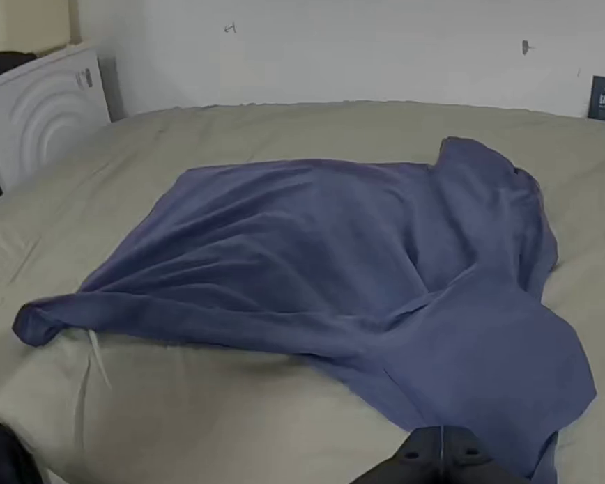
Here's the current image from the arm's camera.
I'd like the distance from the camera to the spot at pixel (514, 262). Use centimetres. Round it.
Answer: approximately 37 cm
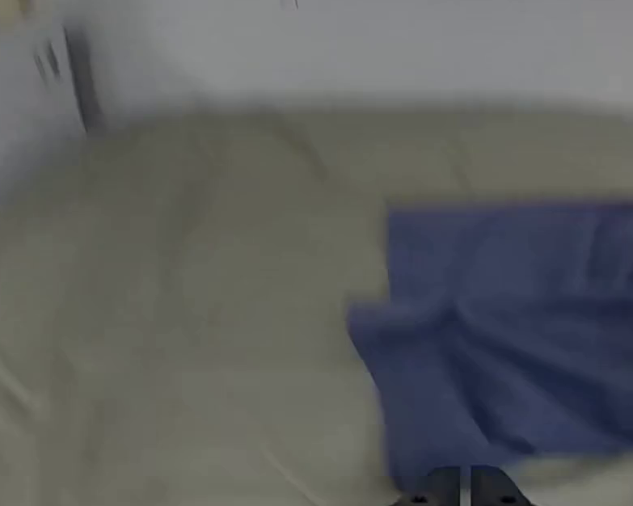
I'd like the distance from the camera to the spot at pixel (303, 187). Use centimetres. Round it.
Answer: approximately 55 cm
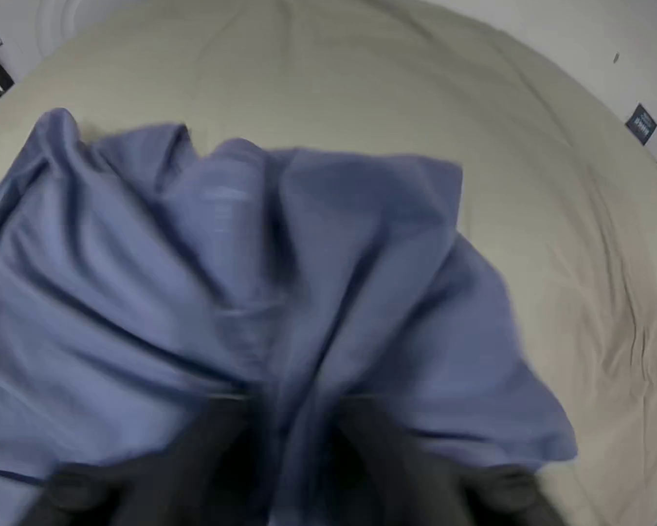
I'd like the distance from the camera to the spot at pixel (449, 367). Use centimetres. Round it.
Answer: approximately 12 cm
